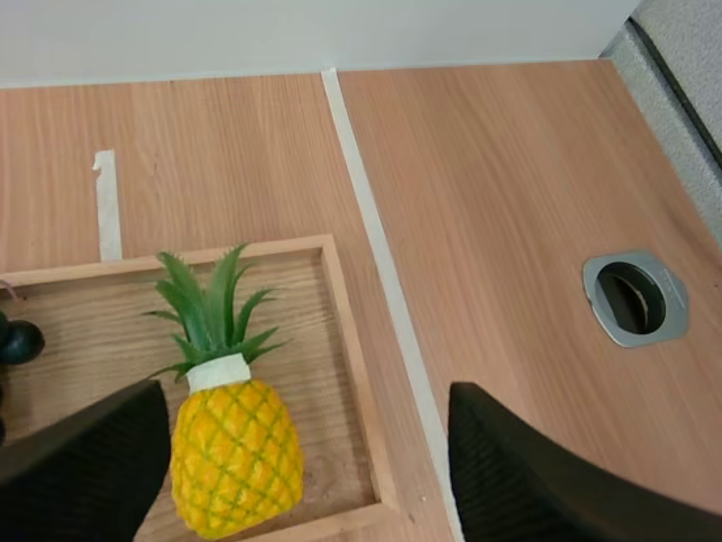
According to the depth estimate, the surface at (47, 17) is 30.1 cm from the camera.
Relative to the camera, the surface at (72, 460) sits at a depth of 8.0 cm.
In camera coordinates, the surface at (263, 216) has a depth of 33.3 cm.
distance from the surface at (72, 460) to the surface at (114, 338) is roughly 21.5 cm
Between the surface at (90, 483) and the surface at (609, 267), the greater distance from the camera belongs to the surface at (609, 267).
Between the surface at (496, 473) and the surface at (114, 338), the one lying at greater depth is the surface at (114, 338).
